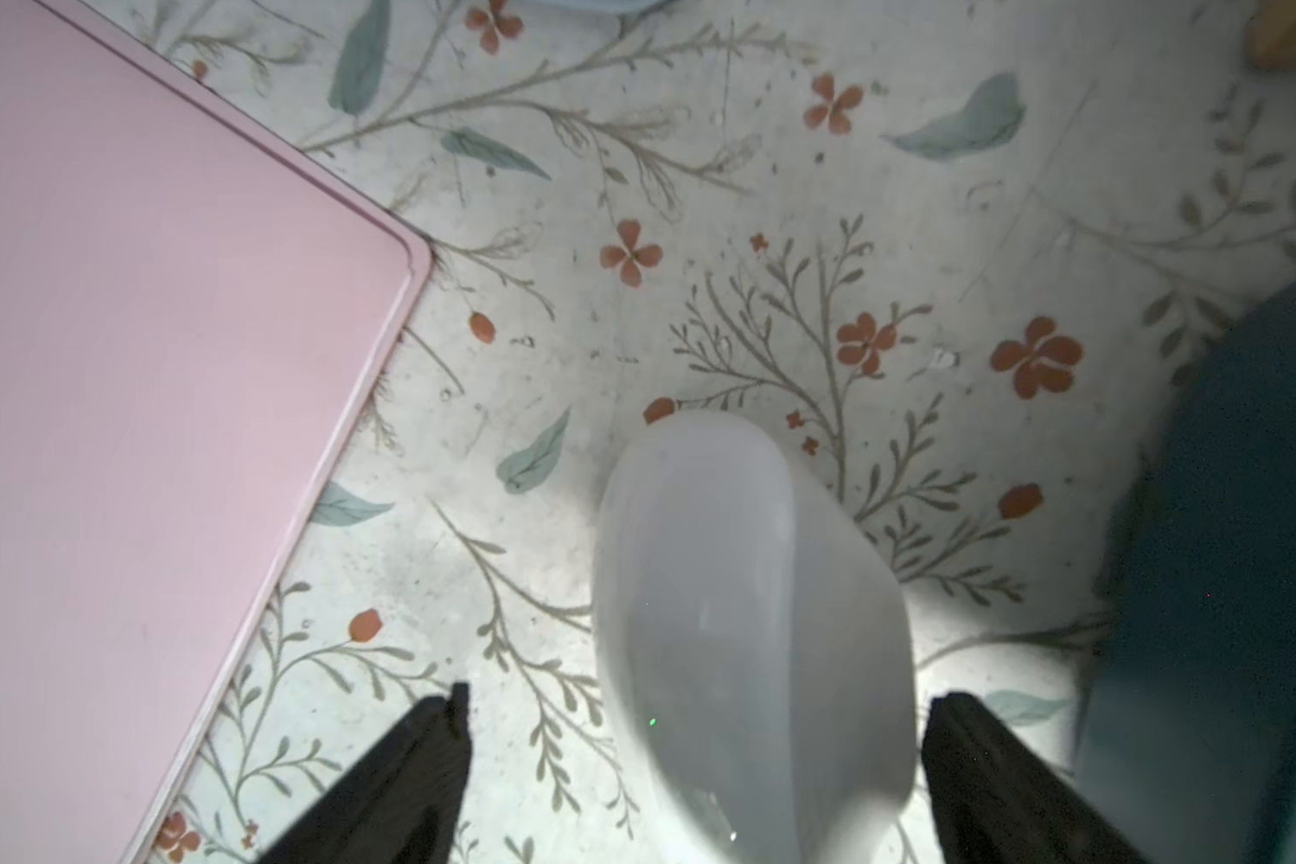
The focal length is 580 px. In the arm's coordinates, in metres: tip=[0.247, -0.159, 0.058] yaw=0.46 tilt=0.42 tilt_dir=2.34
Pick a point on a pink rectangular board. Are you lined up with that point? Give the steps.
Pink rectangular board: pixel (137, 295)
Where the gripper would land: (714, 601)
Error right in the image ~ -0.160 m
Error up in the image ~ 0.073 m
Image right, in the arm's axes = (cos(yaw), sin(yaw)) = (cos(0.46), sin(0.46)) = (0.896, 0.444)
Image up, in the arm's axes = (-sin(yaw), cos(yaw)) = (-0.444, 0.896)
Move = error right * image right + error up * image up = -0.160 * (0.896, 0.444) + 0.073 * (-0.444, 0.896) = (-0.176, -0.006) m
Goal = tip + move = (0.247, -0.159) + (-0.176, -0.006) = (0.071, -0.165) m
Distance to move = sqrt((-0.176)**2 + (-0.006)**2) = 0.176 m
Lined up (within 0.02 m)? 0.176 >= 0.02, so no
